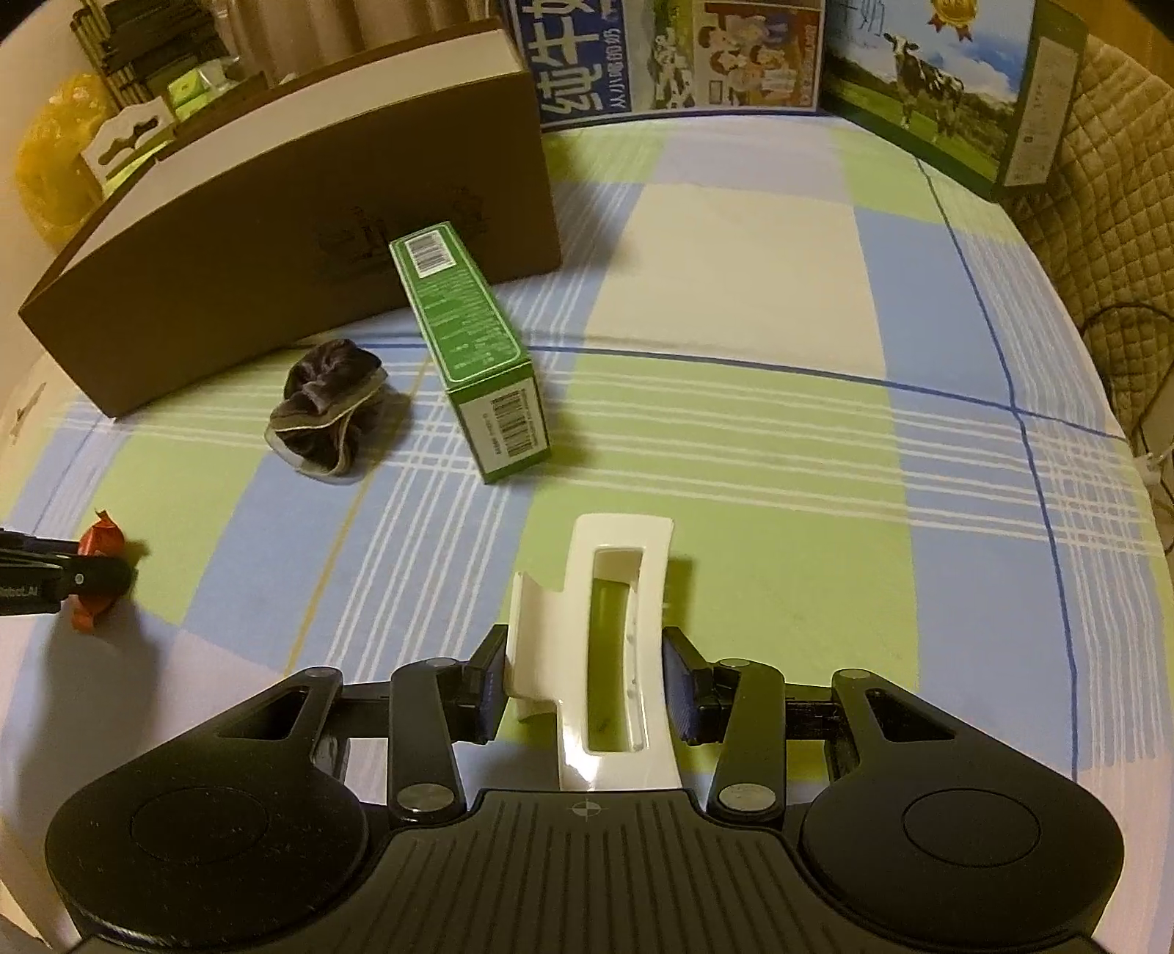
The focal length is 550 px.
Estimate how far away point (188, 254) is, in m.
0.209
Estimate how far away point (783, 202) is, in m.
0.308
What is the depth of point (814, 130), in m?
0.376
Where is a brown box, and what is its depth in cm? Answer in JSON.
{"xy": [250, 240], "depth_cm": 21.8}
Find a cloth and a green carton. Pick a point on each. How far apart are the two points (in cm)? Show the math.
Cloth: pixel (792, 346), depth ~ 24.1 cm
Green carton: pixel (483, 362), depth ~ 17.5 cm
Offset across the image ~ 13.5 cm
Depth offset = 24.1 - 17.5 = 6.6 cm
Total distance = sqrt(offset across the image**2 + depth offset**2) = sqrt(13.5**2 + 6.6**2) = 15.0 cm
